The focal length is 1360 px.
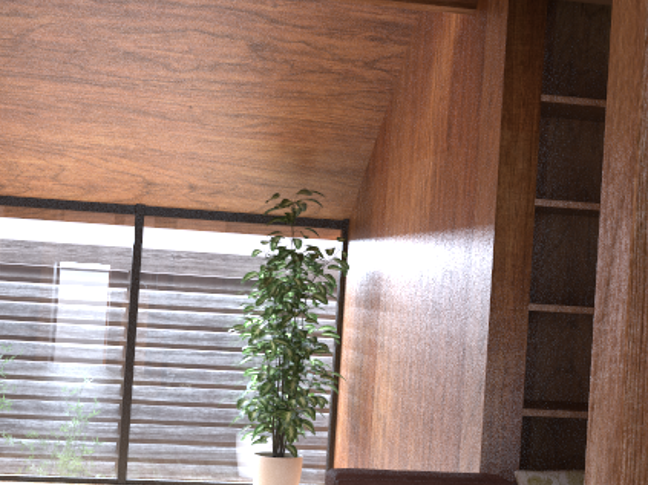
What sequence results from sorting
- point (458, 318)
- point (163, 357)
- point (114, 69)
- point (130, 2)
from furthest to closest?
point (163, 357) → point (114, 69) → point (130, 2) → point (458, 318)

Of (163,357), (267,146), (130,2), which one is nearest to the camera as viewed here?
(130,2)

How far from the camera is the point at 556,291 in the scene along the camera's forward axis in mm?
5305

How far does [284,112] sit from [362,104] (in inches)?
15.8

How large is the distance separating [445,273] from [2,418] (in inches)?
123

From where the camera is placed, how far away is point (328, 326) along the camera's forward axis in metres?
7.36

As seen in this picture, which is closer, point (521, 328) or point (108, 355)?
point (521, 328)

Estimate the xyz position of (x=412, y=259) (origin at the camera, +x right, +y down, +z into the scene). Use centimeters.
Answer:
(40, 8, 610)

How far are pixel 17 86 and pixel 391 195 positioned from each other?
1.91 metres

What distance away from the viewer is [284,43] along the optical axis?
649 centimetres

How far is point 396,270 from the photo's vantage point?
6439 mm

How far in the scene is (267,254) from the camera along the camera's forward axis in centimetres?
724

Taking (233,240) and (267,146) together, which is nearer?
(267,146)

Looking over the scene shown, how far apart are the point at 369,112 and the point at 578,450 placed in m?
2.35

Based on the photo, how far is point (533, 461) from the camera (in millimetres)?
5275

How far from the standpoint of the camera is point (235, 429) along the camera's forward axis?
7.70 m

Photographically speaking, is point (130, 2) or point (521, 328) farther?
point (130, 2)

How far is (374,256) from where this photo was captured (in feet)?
22.9

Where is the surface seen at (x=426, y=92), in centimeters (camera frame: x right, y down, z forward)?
(46, -67, 605)

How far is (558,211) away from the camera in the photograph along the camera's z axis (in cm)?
514

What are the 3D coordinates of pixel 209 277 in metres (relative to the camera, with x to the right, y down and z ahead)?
(-0.65, 0.20, 7.69)

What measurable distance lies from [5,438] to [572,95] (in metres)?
3.85

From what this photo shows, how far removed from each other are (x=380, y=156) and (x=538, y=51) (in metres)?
2.19
